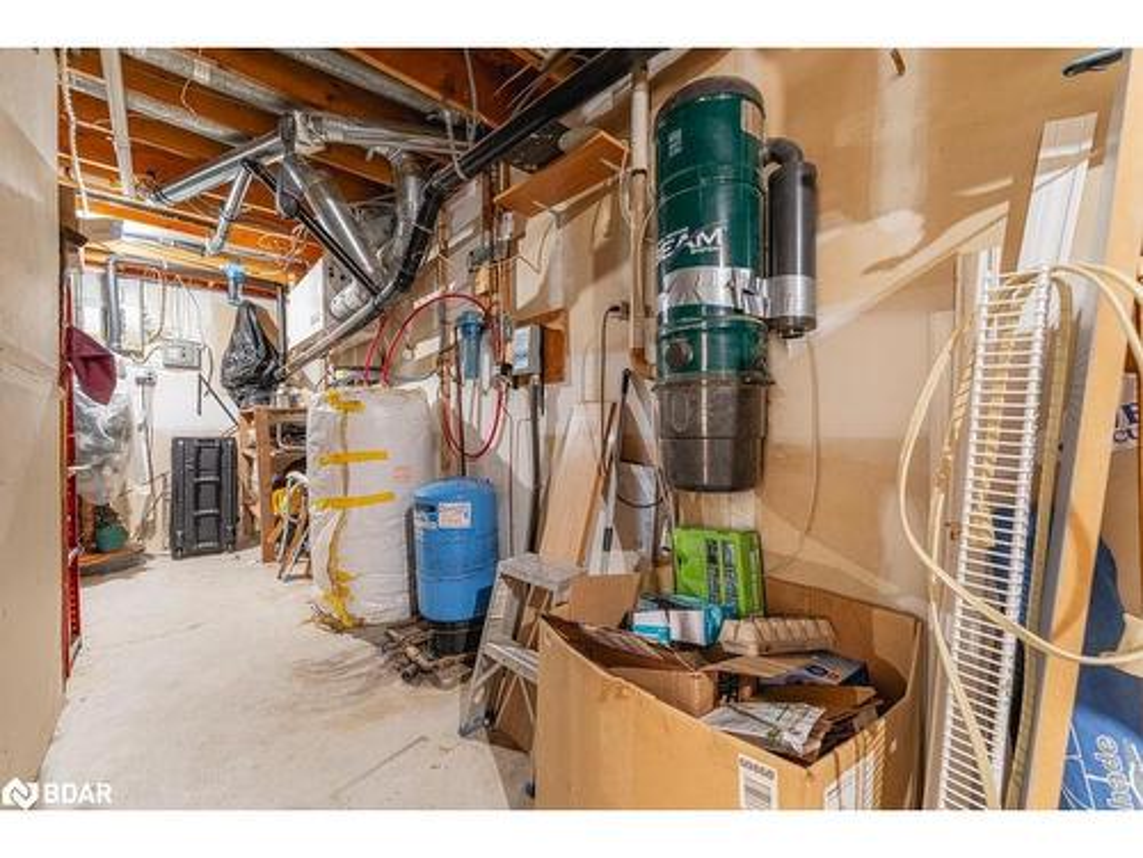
the blue plastic barrel at 456,547 broader than 0.6 meters -> no
What is the depth value of the blue plastic barrel at 456,547 (m)? Tell me briefly. -> Close to 2.56 meters.
From where the camera stands, is the white insulation wrap at 364,499 or the vacuum motor housing at 723,280 closer? Tell me briefly. -> Should be the vacuum motor housing.
